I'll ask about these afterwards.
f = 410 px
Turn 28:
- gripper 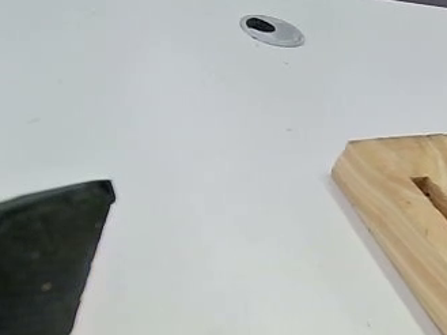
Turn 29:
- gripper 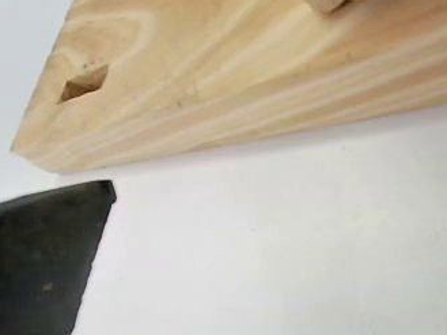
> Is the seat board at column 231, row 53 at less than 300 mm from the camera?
Yes
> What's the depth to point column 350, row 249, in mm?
Approximately 123 mm
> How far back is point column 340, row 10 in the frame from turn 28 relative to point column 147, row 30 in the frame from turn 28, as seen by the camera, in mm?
Approximately 150 mm
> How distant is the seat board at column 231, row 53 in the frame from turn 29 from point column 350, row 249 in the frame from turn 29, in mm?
Approximately 80 mm
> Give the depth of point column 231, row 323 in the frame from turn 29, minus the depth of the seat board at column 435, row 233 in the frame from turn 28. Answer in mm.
-40 mm
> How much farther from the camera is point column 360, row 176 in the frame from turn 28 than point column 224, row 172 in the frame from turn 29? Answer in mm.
42 mm
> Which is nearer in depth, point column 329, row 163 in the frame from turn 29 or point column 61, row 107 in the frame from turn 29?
Point column 329, row 163 in the frame from turn 29
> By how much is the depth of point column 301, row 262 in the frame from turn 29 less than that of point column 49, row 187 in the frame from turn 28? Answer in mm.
65 mm
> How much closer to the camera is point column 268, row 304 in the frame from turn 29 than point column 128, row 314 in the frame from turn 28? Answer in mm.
21 mm
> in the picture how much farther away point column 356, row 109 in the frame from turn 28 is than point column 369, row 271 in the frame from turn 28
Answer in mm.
Approximately 121 mm
